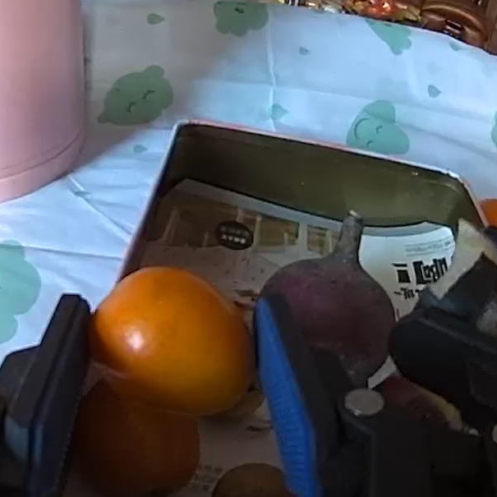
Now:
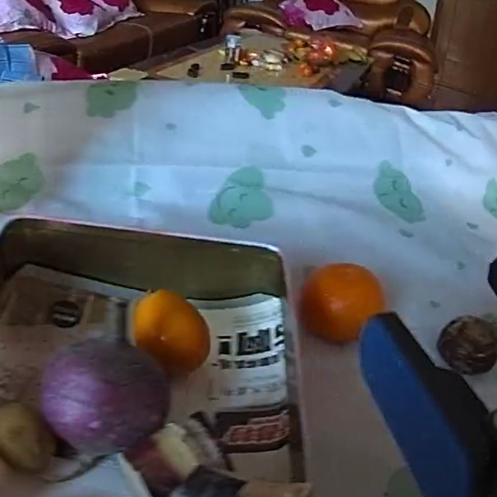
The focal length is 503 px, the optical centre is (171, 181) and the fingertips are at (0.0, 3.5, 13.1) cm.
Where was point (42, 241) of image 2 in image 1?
[210, 153]
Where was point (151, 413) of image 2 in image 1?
[385, 346]
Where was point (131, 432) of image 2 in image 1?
[370, 367]
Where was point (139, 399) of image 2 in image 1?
[380, 330]
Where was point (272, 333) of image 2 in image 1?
[447, 264]
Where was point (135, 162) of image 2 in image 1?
[272, 84]
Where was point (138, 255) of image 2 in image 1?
[307, 175]
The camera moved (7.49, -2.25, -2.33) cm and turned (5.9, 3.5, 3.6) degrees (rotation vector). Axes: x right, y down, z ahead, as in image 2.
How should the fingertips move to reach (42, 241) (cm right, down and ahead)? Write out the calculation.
Match in image 1: (210, 153)
Lens distortion: small
Corrected for the turn = (210, 153) rotated by (-5.9, -3.5, -3.6) degrees = (179, 203)
Shift in x = 179 - 42 = 137 px
Pixels from centre = 179 - 171 = 8 px
Depth = (focal length * move right - pixels from centre * move ahead) / shift = (503 * 7.49 - 8 * (-2.33)) / 137 = (3767.47 - (-18.64)) / 137 = 3786.11 / 137 = 27.6 cm
Right of the camera ≈ -7.3 cm
Down from the camera ≈ 3.4 cm
Offset = (right, down, depth) - fingertips = (-7.3, 3.4, 27.6) - (0.0, 3.5, 13.1) = (-7.3, -0.1, 14.5) cm
Would closing now pinch that exact spot? no
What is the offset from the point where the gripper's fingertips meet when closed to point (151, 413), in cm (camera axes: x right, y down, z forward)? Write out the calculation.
Match in image 1: (385, 346)
Lens distortion: too large to triangulate
Depth ≈ 17.5 cm
Right of the camera ≈ -0.8 cm
Down from the camera ≈ 8.8 cm
Offset = (right, down, depth) - fingertips = (-0.8, 8.8, 17.5) - (0.0, 3.5, 13.1) = (-0.8, 5.3, 4.4) cm
Would closing now pinch that exact spot? no
